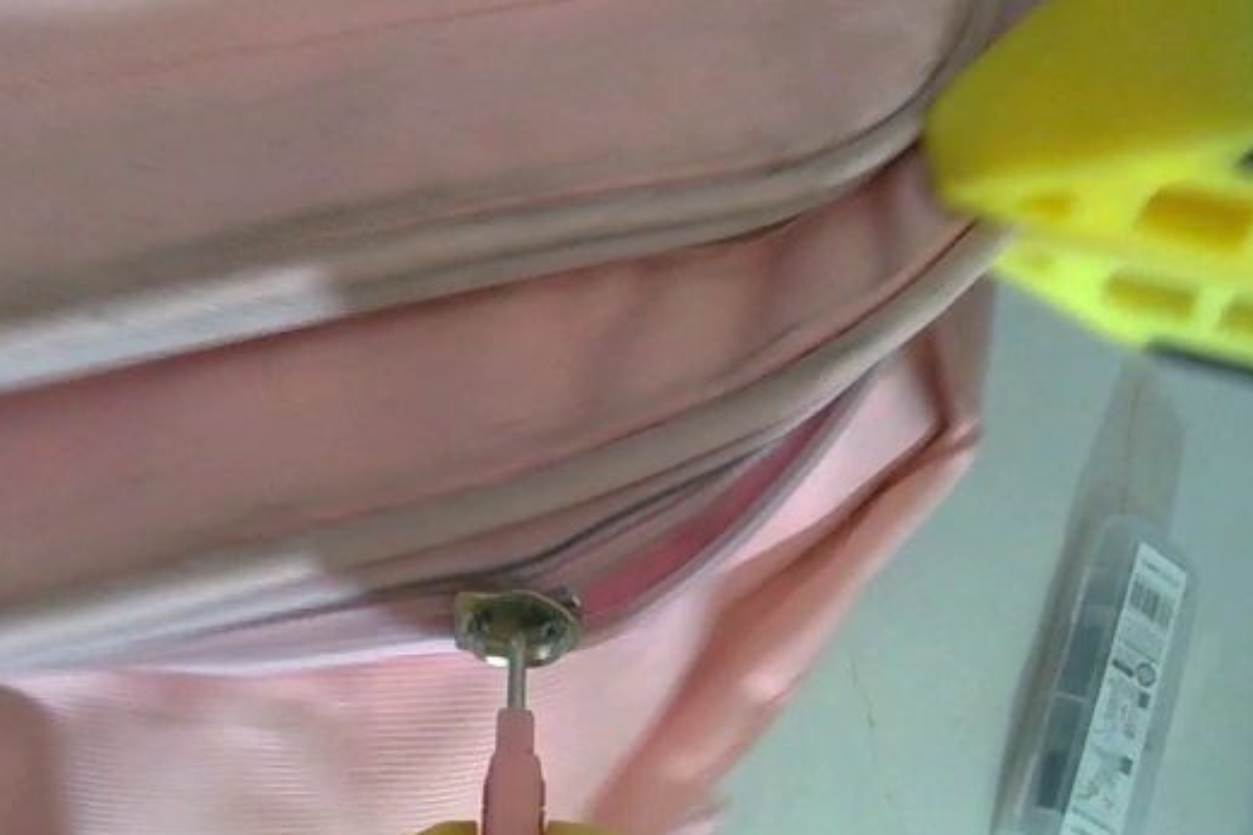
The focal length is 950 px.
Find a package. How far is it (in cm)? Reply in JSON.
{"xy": [1100, 691], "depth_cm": 29.2}
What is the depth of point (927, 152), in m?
0.120
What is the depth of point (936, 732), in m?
0.286
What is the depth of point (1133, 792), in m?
0.294
